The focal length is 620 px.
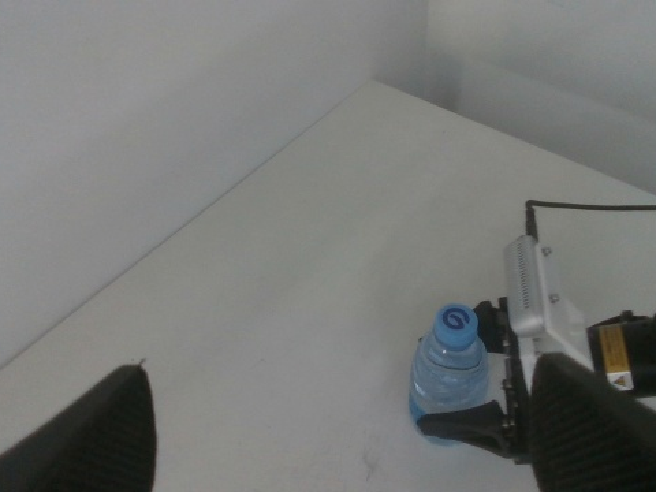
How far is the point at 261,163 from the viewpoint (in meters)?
0.839

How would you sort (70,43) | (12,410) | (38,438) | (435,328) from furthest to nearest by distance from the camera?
(12,410) → (70,43) → (435,328) → (38,438)

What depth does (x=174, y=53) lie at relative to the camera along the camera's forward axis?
2.110ft

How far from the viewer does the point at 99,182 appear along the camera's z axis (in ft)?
2.121

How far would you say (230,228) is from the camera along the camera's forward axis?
2.514 ft

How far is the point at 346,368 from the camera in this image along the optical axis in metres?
0.625

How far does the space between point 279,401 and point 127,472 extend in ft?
1.701

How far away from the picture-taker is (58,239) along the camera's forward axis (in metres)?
0.643

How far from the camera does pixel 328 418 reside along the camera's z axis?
1.942 ft

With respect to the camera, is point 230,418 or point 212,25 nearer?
point 230,418

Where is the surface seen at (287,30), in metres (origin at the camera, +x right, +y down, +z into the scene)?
(-0.049, -0.262, 0.756)

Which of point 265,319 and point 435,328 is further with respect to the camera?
point 265,319

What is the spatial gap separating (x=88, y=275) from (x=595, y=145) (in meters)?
0.743

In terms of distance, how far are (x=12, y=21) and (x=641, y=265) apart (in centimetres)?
65.0

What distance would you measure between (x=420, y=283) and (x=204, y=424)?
0.272 m

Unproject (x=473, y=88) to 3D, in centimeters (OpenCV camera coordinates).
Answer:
(24.2, -26.3, 103.4)

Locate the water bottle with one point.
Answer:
(447, 368)

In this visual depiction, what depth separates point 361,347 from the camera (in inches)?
25.15
